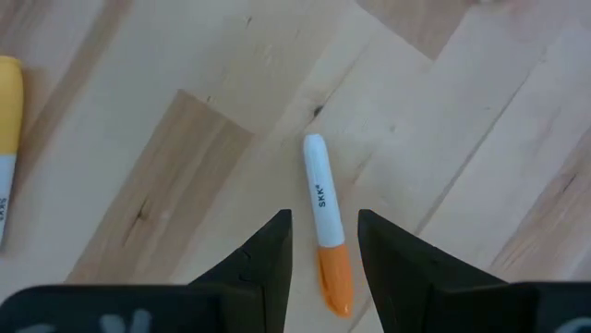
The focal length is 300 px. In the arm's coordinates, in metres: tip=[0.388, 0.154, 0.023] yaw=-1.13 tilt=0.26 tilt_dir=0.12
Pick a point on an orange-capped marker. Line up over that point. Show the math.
Orange-capped marker: at (325, 230)
Going straight down, the gripper lands at: (314, 201)
Offset right in the image ≈ 0.006 m
Offset up in the image ≈ -0.014 m
Image right, in the arm's axes = (cos(yaw), sin(yaw)) = (cos(-1.13), sin(-1.13)) = (0.427, -0.904)
Image up, in the arm's axes = (-sin(yaw), cos(yaw)) = (0.904, 0.427)
Move = offset right × image right + offset up × image up = 0.006 × (0.427, -0.904) + (-0.014) × (0.904, 0.427) = (-0.010, -0.011) m
Goal = tip + move = (0.388, 0.154) + (-0.010, -0.011) = (0.378, 0.143) m
Length of the move = √((-0.010)² + (-0.011)²) = 0.015 m
Already lined up (within 0.02 m)? 0.015 < 0.02, so yes
